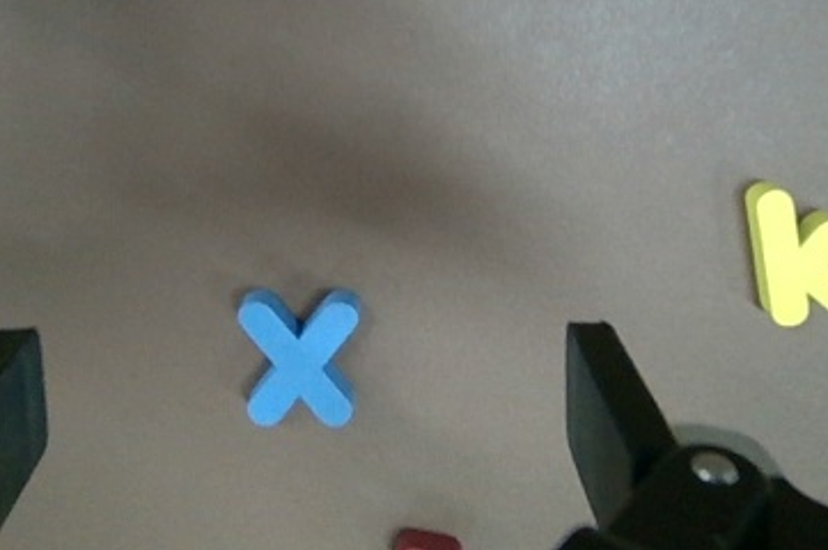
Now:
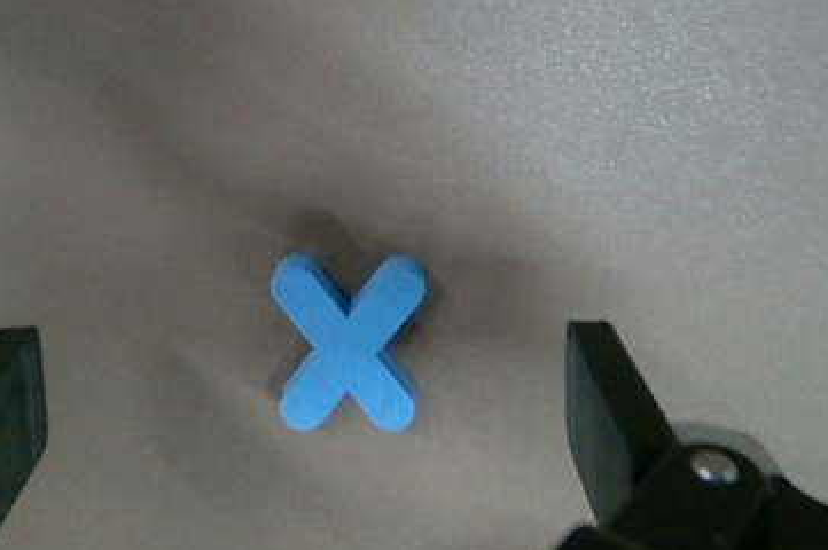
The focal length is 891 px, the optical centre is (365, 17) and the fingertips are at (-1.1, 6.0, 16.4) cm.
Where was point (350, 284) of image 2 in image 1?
[301, 313]
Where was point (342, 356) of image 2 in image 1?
[295, 369]
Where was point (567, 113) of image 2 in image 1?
[473, 176]
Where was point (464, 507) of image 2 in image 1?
[395, 484]
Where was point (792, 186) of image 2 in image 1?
[656, 234]
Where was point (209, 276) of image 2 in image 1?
[191, 307]
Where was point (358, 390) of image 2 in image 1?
[308, 396]
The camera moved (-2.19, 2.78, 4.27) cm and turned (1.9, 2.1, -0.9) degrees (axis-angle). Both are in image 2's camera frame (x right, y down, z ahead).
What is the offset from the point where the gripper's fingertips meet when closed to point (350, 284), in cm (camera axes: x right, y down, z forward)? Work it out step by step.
Match in image 1: (301, 313)
Lens distortion: small
With the camera's turn undone = (301, 313) rotated by (-1.9, -2.1, 0.9) degrees = (262, 346)
Parallax in x = 262 − 350 = -88 px
Pixels from centre = 262 − 365 = -103 px
Depth = (focal length × move right − pixels from centre × move ahead) / parallax = (891 × (-2.19) − (-103) × 4.27) / (-88) = (-1951.29 − (-439.81)) / (-88) = -1511.48 / (-88) = 17.2 cm
Right of the camera = (x − centre x) × depth / focal length = (350 − 365) × 17.2 / 891 = -0.3 cm
Down from the camera = (y − centre y) × depth / focal length = (284 − 17) × 17.2 / 891 = 5.2 cm
From the fingertips = (right, down, depth) − fingertips = (-0.3, 5.2, 17.2) − (-1.1, 6.0, 16.4) = (0.8, -0.8, 0.8) cm
Is that point where the fingertips would close? maybe
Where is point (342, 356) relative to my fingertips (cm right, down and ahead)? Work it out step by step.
Match in image 1: (295, 369)
Lens distortion: small
With the camera's turn undone = (295, 369) rotated by (-1.9, -2.1, 0.9) degrees = (255, 404)
Parallax in x = 255 − 342 = -87 px
Pixels from centre = 255 − 365 = -110 px
Depth = (focal length × move right − pixels from centre × move ahead) / parallax = (891 × (-2.19) − (-110) × 4.27) / (-87) = (-1951.29 − (-469.7)) / (-87) = -1481.59 / (-87) = 17.0 cm
Right of the camera = (x − centre x) × depth / focal length = (342 − 365) × 17.0 / 891 = -0.4 cm
Down from the camera = (y − centre y) × depth / focal length = (356 − 17) × 17.0 / 891 = 6.5 cm
From the fingertips = (right, down, depth) − fingertips = (-0.4, 6.5, 17.0) − (-1.1, 6.0, 16.4) = (0.7, 0.5, 0.6) cm
Is that point where the fingertips would close? maybe
